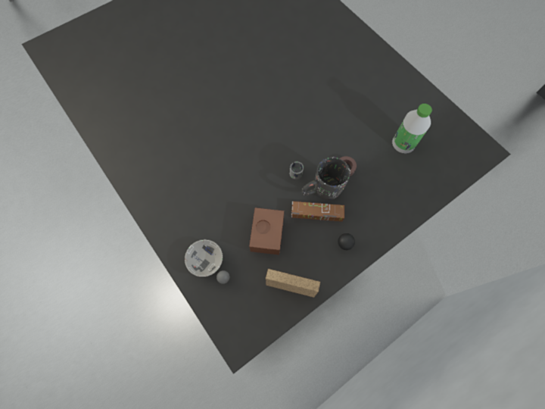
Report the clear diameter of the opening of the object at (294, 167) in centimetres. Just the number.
3.0
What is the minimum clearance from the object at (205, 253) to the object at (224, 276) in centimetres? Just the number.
0.7
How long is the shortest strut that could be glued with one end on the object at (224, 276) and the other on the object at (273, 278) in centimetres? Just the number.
8.5
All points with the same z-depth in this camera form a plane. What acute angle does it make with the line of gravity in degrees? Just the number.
68
